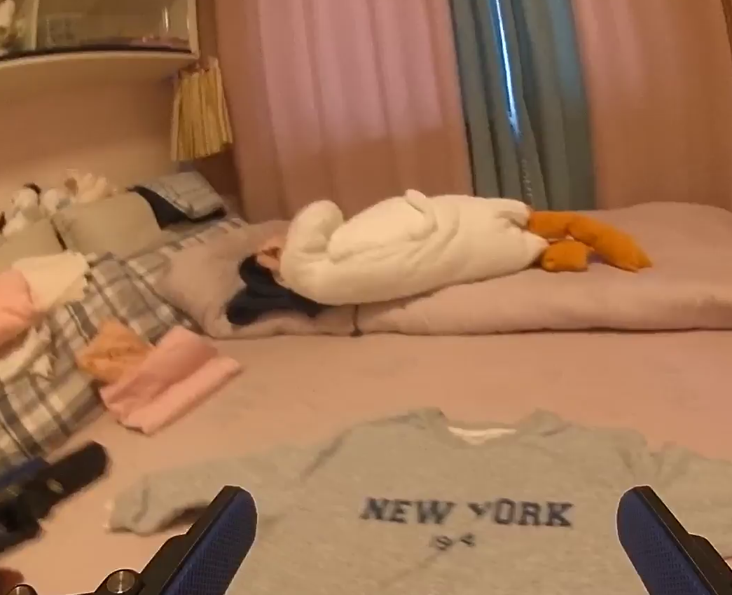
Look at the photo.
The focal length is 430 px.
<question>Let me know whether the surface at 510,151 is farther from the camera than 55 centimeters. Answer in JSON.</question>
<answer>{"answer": true}</answer>
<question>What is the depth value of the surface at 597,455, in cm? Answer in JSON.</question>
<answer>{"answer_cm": 39.6}</answer>
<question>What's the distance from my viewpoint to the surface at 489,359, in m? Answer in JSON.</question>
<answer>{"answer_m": 0.679}</answer>
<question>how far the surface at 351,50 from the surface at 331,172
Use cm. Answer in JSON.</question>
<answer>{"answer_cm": 50.1}</answer>
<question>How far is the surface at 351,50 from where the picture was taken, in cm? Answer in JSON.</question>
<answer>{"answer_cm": 148.3}</answer>
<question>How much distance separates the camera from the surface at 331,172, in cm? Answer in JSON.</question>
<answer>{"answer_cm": 167.9}</answer>
